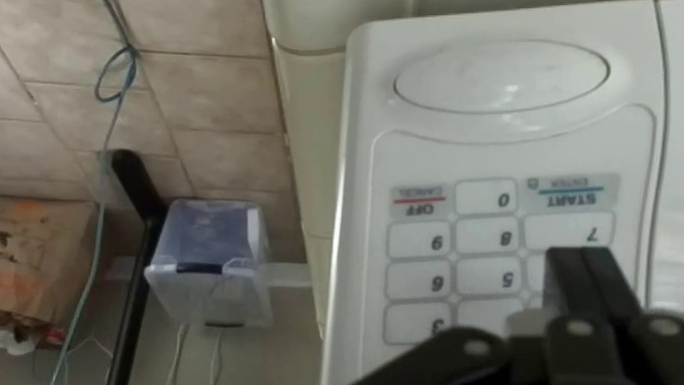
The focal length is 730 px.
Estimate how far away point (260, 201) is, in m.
2.22
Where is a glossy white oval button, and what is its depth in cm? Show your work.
Pixel: (498, 76)
Edge pixels: (394, 80), (608, 72)
Size in the image = √((608 - 394)² + (80 - 72)²) = 214 px
True size ≈ 6.4 cm
Depth = focal length × true size / size in the image = 730 × 6.4 / 214 = 21.8 cm
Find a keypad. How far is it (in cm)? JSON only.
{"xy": [475, 230], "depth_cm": 19.9}
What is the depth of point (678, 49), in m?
0.22
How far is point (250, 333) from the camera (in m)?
2.55
